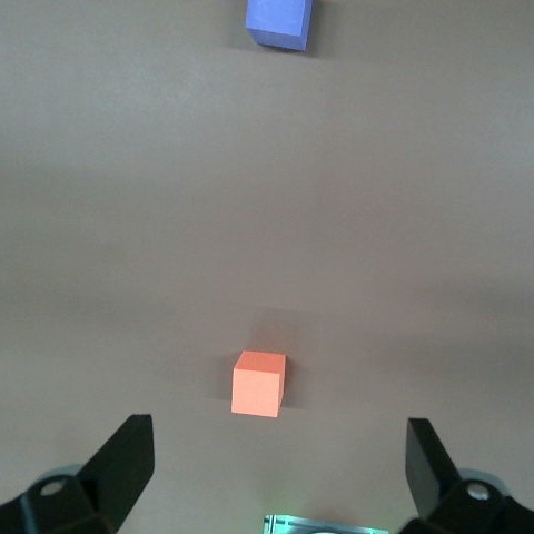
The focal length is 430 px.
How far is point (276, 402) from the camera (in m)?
0.56
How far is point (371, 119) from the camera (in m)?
0.52
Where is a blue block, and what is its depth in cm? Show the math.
Pixel: (278, 22)
Edges: (246, 17), (309, 25)
Span in the image = sqrt((309 - 246)^2 + (25 - 17)^2) = 64 px
Real span ≈ 6.7 cm
Depth = focal length * real span / span in the image = 430 * 6.7 / 64 = 45.0 cm
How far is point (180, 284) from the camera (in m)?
0.58
